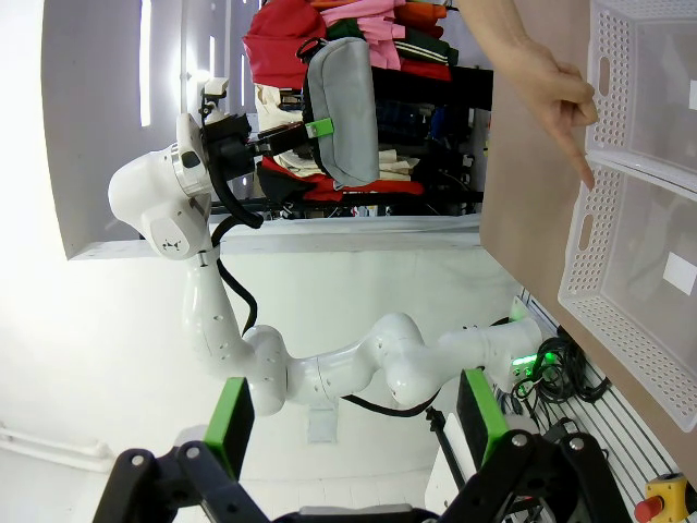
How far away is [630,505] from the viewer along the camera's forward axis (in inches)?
19.79

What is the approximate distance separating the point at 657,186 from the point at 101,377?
262.6 centimetres

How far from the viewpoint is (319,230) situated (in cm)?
214.5

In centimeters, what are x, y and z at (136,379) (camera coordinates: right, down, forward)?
(-126.3, 66.1, 204.2)

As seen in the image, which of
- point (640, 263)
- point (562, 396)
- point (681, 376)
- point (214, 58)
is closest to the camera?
point (681, 376)

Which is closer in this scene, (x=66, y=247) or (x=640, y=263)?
(x=640, y=263)

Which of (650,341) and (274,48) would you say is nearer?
(650,341)

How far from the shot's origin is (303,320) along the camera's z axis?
196.3cm

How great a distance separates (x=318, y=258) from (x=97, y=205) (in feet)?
4.898

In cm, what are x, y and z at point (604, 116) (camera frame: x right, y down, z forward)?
(32.5, -19.4, 40.5)

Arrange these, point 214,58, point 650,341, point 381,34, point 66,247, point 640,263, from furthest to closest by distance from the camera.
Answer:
point 214,58 > point 66,247 > point 381,34 > point 640,263 > point 650,341

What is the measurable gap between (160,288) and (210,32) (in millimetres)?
4435

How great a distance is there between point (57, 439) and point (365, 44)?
328.8cm

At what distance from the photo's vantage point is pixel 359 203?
82.07 inches

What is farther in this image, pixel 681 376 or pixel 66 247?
pixel 66 247

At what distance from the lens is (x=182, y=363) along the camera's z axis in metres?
2.014

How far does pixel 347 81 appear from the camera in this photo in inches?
19.67

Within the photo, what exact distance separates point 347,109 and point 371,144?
60 mm

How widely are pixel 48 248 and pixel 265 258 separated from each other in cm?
123.8

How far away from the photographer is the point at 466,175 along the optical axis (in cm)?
300.1

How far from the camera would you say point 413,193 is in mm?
1977

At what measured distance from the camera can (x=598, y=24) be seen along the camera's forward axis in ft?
1.165

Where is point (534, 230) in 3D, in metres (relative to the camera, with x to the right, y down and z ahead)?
(0.349, -0.071, 0.695)
